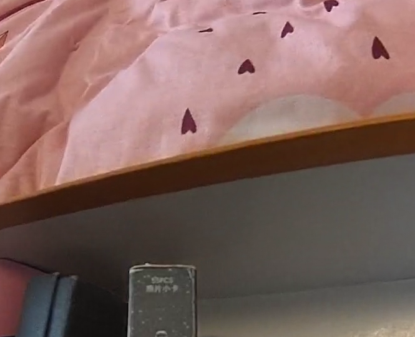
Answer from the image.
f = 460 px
Of the two, the point at (45, 198) and the point at (55, 111), which is closest to the camera?
point at (45, 198)
Give me the range from the camera to the point at (169, 13). Answer in m. Leave out the unit.
0.357
By how much does the camera's distance to the point at (340, 269) exceed its distance to the point at (361, 201)? Answer in m. Leave out the unit.
0.043
Guess how far the point at (299, 58) is from the lens. Answer in m. Leave out the unit.
0.256
Say the depth of the point at (356, 143). Answer in m. Leave out the unit.
0.134
What's the as-the-crow-flies distance from the point at (361, 201) to the point at (340, 269)? Answer in m. Leave out the unit.
0.055
